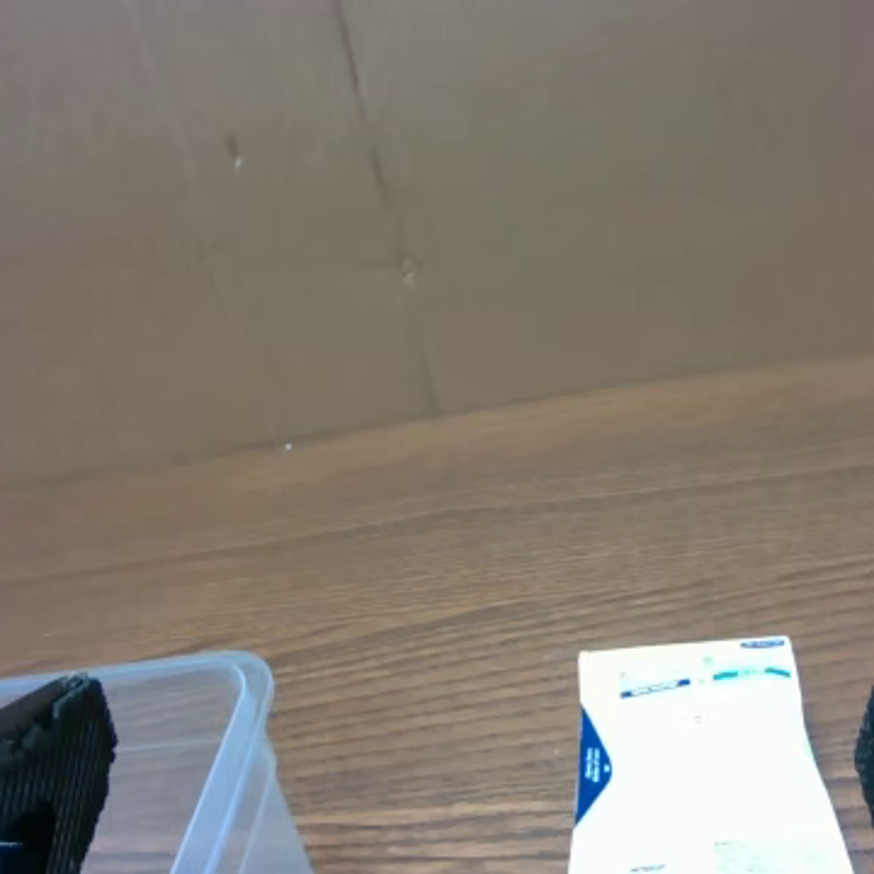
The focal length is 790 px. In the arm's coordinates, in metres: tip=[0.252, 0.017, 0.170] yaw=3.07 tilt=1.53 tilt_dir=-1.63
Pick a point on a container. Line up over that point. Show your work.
Container: at (197, 821)
Where the gripper would land: below the image
Gap right in the image: about -0.090 m
Gap up in the image: about 0.062 m
Image right, in the arm's axes = (cos(yaw), sin(yaw)) = (cos(3.07), sin(3.07)) = (-0.997, 0.072)
Image up, in the arm's axes = (-sin(yaw), cos(yaw)) = (-0.072, -0.997)
Move = gap right * image right + gap up * image up = -0.090 * (-0.997, 0.072) + 0.062 * (-0.072, -0.997) = (0.085, -0.068) m
Goal = tip + move = (0.252, 0.017) + (0.085, -0.068) = (0.337, -0.051) m
Length of the move = sqrt(0.085^2 + (-0.068)^2) = 0.109 m
Lined up before the move (within 0.02 m)? 0.109 >= 0.02, so no
